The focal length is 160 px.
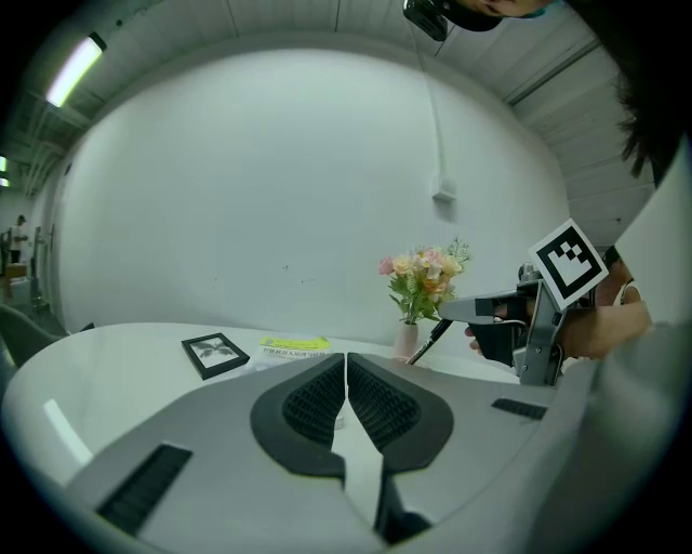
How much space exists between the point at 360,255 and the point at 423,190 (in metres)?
0.362

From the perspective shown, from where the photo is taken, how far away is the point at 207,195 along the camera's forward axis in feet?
1.482

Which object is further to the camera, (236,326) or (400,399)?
(236,326)

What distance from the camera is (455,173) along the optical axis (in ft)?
1.879

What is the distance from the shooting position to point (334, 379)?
9.1cm

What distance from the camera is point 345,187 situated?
0.517m

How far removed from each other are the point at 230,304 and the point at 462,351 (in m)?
0.964

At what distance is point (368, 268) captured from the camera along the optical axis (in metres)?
0.545

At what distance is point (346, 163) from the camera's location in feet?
1.679

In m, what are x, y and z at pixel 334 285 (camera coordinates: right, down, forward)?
(-0.041, 0.028, 0.535)

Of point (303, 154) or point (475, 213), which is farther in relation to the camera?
point (475, 213)

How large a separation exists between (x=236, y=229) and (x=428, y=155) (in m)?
0.802

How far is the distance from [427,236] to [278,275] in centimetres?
54.9

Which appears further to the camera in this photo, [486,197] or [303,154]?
[486,197]

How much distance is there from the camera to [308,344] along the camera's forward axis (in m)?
0.448

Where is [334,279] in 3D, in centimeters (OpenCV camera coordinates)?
(-4.0, 1.0, 53.4)

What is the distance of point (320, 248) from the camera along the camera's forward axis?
0.521 meters
